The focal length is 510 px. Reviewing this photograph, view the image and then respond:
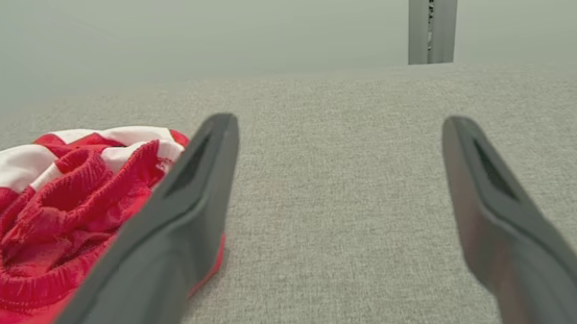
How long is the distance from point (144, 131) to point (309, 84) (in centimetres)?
18.5

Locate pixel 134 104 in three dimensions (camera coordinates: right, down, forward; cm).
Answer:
(-14.9, -5.7, 49.8)

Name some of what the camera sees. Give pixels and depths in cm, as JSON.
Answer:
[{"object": "elastic waistband", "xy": [59, 216], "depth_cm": 25.9}]

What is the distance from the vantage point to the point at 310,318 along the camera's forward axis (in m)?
0.26

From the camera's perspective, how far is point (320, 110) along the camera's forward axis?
1.430 feet

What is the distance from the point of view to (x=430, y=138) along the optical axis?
0.38 metres

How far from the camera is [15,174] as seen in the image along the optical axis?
11.18 inches

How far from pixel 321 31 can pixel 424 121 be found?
1.464 ft

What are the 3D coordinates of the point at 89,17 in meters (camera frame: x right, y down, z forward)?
(-0.317, -0.233, 0.807)

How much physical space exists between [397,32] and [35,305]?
2.240 ft

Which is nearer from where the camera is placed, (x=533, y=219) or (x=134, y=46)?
(x=533, y=219)

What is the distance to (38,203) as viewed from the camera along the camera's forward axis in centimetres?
25.2

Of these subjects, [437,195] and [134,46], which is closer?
[437,195]

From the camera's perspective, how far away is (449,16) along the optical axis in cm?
78.3

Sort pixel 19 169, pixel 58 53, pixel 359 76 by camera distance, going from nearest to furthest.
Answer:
pixel 19 169
pixel 359 76
pixel 58 53

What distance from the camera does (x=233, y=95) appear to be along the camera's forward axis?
48.6 centimetres

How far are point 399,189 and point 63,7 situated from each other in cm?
68.7

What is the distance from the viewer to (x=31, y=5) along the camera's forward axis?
801mm
